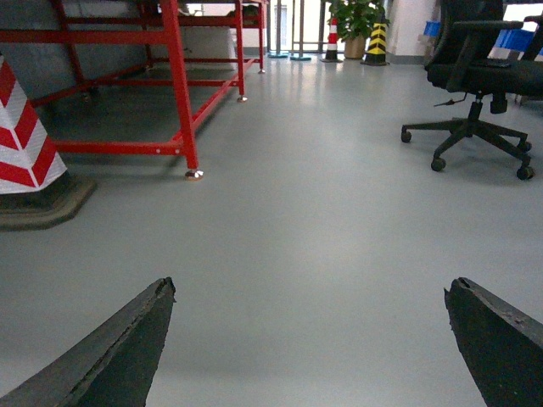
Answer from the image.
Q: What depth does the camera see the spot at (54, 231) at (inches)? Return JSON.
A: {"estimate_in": 44.7}
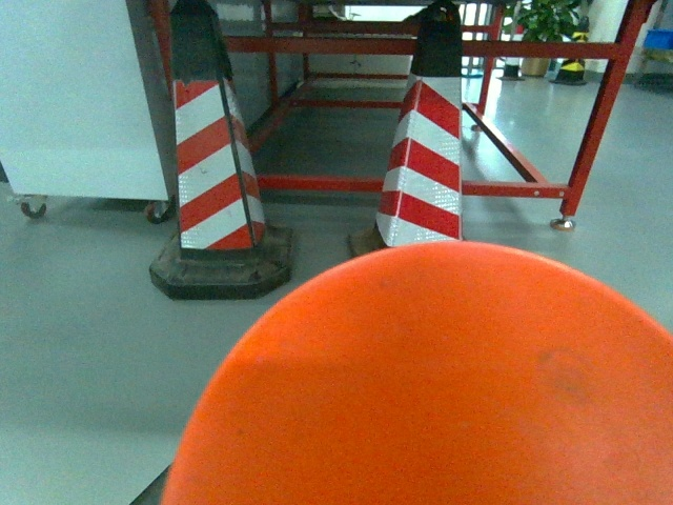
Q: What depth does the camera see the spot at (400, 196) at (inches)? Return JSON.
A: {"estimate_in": 41.2}
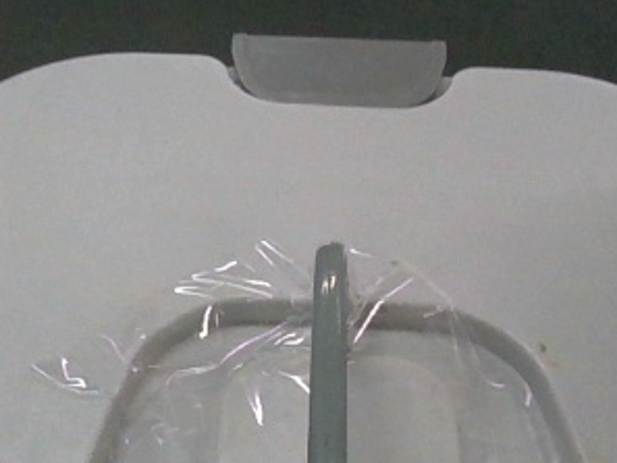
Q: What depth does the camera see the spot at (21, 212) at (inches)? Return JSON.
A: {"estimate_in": 7.9}
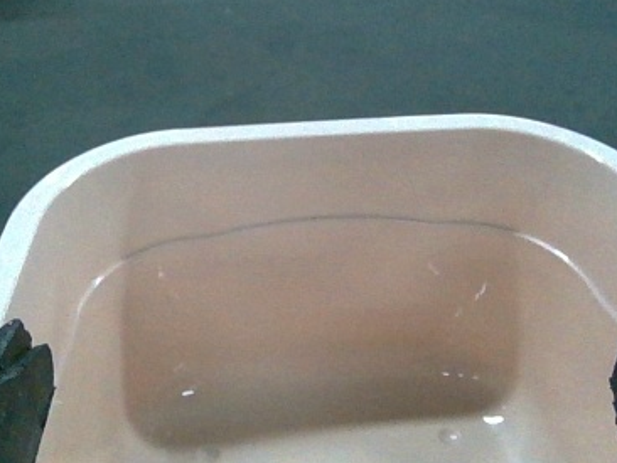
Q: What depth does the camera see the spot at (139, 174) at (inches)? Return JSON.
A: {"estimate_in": 10.4}
